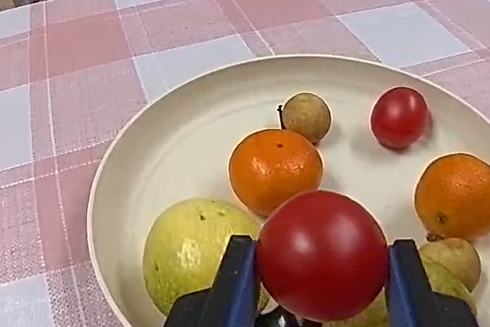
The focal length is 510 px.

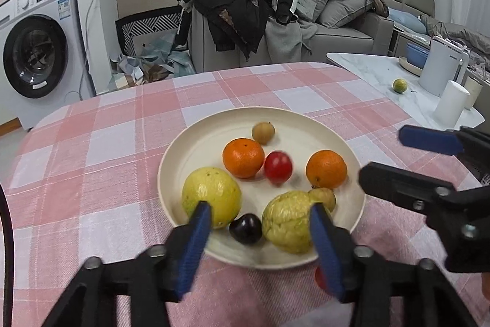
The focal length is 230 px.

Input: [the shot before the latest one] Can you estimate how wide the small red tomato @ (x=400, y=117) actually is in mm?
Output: 32
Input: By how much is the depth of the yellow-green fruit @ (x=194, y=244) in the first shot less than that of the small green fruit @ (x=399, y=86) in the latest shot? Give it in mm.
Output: 457
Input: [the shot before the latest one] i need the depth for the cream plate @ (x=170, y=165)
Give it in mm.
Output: 238
